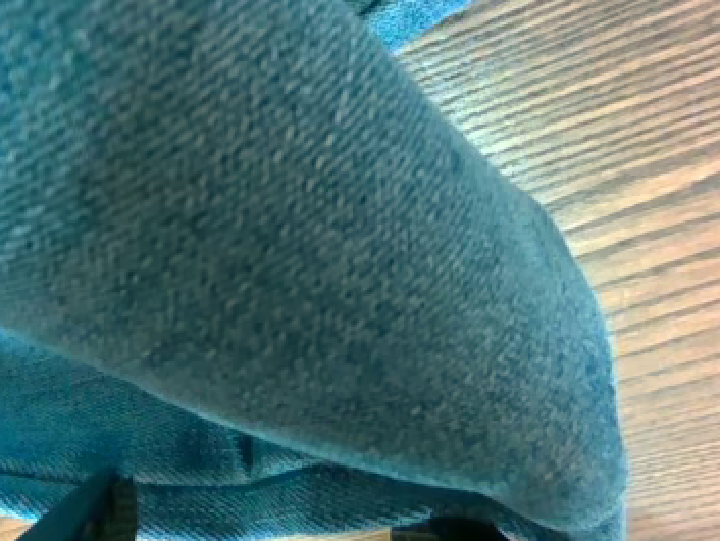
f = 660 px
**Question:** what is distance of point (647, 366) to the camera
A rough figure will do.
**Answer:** 21cm

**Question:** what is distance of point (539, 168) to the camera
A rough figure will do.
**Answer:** 16cm

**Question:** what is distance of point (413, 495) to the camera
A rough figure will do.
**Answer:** 9cm

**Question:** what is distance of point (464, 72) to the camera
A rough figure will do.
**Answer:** 14cm

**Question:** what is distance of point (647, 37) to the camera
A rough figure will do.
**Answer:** 14cm

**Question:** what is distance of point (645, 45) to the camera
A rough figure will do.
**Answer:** 14cm

